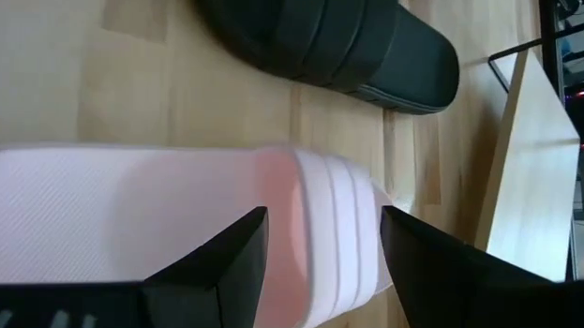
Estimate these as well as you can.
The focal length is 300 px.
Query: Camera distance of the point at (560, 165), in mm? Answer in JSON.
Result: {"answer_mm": 387}
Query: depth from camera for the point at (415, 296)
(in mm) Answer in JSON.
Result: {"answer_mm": 79}
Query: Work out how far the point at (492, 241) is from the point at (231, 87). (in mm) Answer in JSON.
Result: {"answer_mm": 267}
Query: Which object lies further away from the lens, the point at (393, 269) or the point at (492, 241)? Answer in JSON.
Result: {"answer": "point at (492, 241)"}
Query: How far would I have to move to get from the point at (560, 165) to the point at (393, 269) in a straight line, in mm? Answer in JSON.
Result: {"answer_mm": 438}
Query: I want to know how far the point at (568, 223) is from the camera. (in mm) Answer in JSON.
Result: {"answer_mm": 386}
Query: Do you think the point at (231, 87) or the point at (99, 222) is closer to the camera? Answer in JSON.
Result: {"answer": "point at (99, 222)"}
